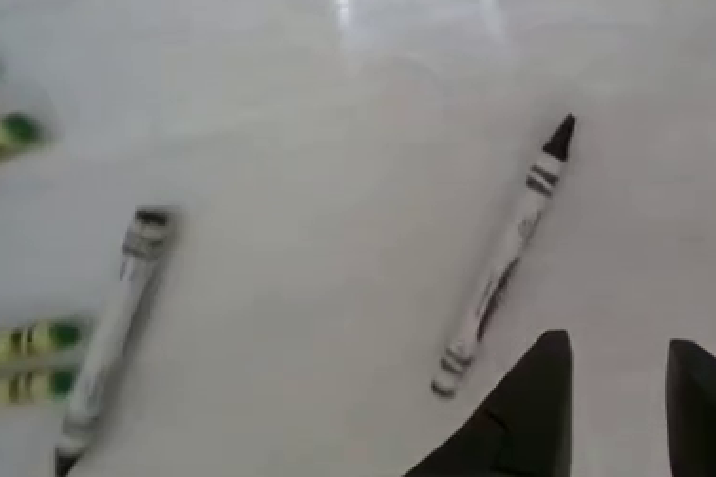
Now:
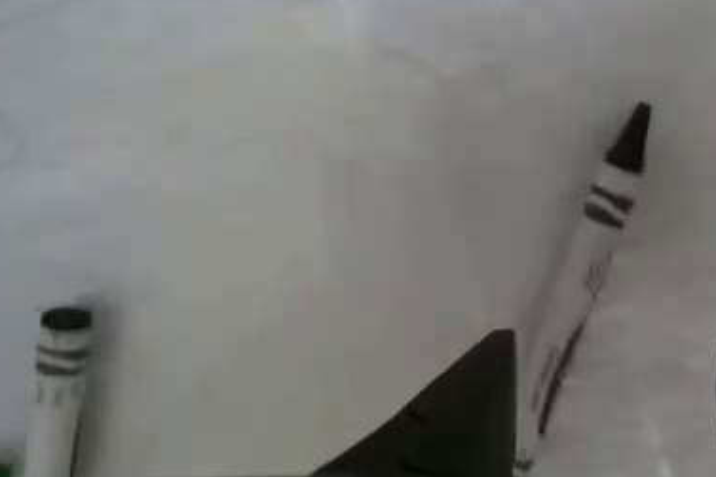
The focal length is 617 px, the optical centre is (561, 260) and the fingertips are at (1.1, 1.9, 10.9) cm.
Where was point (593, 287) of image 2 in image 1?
[525, 234]
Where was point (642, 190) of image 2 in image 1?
[566, 173]
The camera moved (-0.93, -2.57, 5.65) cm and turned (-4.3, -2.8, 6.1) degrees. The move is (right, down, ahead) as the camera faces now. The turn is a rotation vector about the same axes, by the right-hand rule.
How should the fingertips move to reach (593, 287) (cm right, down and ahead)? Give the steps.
Match in image 1: (525, 234)
Lens distortion: small
Corrected for the turn = (525, 234) rotated by (4.3, 2.8, -6.1) degrees = (550, 190)
Parallax in y = 190 − 287 = -97 px
Pixels from centre = 190 − 260 = -70 px
Depth = (focal length × move down − pixels from centre × move ahead) ÷ parallax = (617 × (-2.57) − (-70) × 5.65) ÷ (-97) = (-1585.69 − (-395.5)) ÷ (-97) = -1190.19 ÷ (-97) = 12.3 cm
Right of the camera = (x − centre x) × depth ÷ focal length = (593 − 561) × 12.3 ÷ 617 = 0.6 cm
Down from the camera = (y − centre y) × depth ÷ focal length = (287 − 260) × 12.3 ÷ 617 = 0.5 cm
Offset = (right, down, depth) − fingertips = (0.6, 0.5, 12.3) − (1.1, 1.9, 10.9) = (-0.5, -1.4, 1.4) cm
Between the fingers? no
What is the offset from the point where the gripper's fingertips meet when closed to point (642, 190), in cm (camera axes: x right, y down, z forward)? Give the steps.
Match in image 1: (566, 173)
Lens distortion: small
Corrected for the turn = (566, 173) rotated by (4.3, 2.8, -6.1) degrees = (585, 123)
Parallax in y = 123 − 190 = -67 px
Pixels from centre = 123 − 260 = -137 px
Depth = (focal length × move down − pixels from centre × move ahead) ÷ parallax = (617 × (-2.57) − (-137) × 5.65) ÷ (-67) = (-1585.69 − (-774.05)) ÷ (-67) = -811.64 ÷ (-67) = 12.1 cm
Right of the camera = (x − centre x) × depth ÷ focal length = (642 − 561) × 12.1 ÷ 617 = 1.6 cm
Down from the camera = (y − centre y) × depth ÷ focal length = (190 − 260) × 12.1 ÷ 617 = -1.4 cm
Offset = (right, down, depth) − fingertips = (1.6, -1.4, 12.1) − (1.1, 1.9, 10.9) = (0.5, -3.3, 1.2) cm
Between the fingers? no
